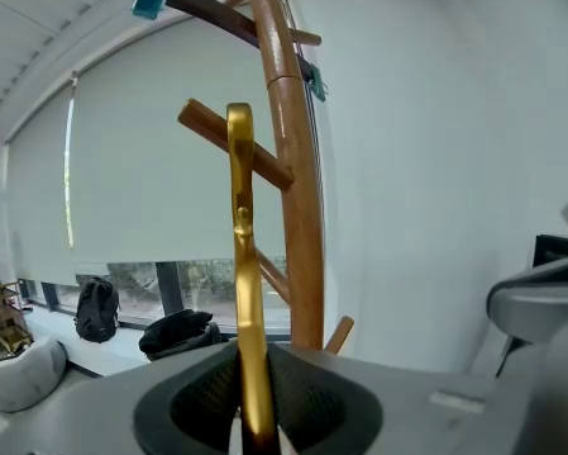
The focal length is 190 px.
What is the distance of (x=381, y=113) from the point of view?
27.16 inches

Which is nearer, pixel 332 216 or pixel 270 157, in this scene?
pixel 270 157

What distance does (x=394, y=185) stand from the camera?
2.302 feet

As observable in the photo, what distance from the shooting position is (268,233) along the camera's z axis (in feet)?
3.014

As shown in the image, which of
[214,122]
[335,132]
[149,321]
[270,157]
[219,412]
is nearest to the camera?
[219,412]

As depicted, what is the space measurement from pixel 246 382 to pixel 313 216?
0.123m

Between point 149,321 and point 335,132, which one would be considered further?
point 149,321

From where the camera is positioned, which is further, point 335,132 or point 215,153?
point 215,153

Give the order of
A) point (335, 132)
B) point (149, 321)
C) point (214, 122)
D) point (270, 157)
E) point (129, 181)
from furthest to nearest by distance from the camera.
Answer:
point (149, 321), point (129, 181), point (335, 132), point (270, 157), point (214, 122)

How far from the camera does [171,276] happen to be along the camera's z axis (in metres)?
1.022

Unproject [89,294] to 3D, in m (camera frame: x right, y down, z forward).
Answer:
(-1.374, 0.460, 0.873)

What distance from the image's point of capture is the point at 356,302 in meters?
0.722

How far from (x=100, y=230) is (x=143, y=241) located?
0.387 m

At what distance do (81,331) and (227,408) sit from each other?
1.610m

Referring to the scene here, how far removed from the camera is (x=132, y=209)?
0.889m

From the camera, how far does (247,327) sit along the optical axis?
0.308 feet

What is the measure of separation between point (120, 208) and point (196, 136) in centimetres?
63.2

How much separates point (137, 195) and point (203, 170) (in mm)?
434

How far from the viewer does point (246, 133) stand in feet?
0.373

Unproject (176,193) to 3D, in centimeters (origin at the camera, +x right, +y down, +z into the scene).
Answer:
(-55.1, -19.1, 89.1)

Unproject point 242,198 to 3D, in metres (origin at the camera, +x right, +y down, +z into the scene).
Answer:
(-0.028, -0.020, 0.129)

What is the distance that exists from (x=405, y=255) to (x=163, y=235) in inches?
45.06

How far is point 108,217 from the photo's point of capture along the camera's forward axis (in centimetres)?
88.7
